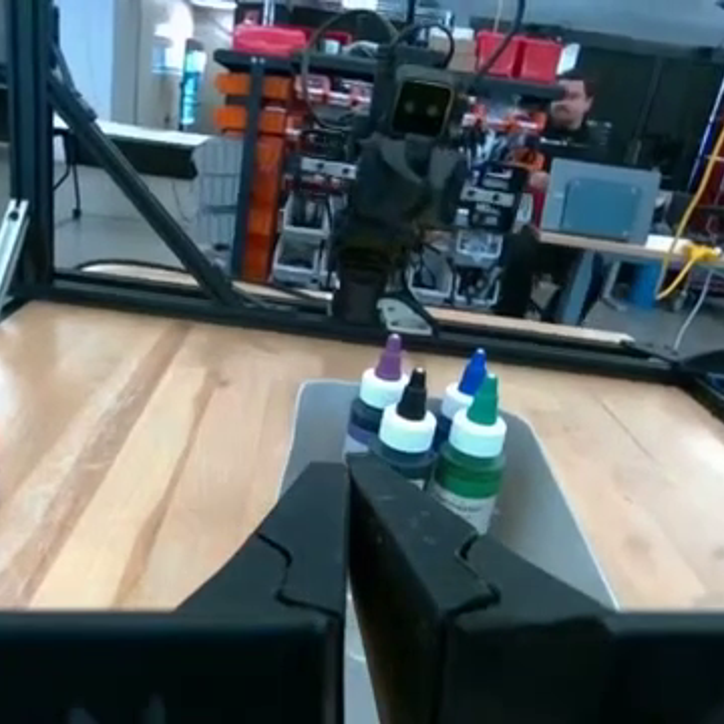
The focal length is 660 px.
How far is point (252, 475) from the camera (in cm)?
44.5
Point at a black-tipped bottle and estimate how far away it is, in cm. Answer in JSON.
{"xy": [405, 443], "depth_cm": 32.6}
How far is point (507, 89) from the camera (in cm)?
206.6
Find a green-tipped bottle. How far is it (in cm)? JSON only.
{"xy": [471, 455], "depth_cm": 33.1}
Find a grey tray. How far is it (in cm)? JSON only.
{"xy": [533, 525], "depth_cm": 33.1}
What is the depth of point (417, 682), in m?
0.07
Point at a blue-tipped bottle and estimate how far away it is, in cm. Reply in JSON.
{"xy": [459, 395], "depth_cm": 36.4}
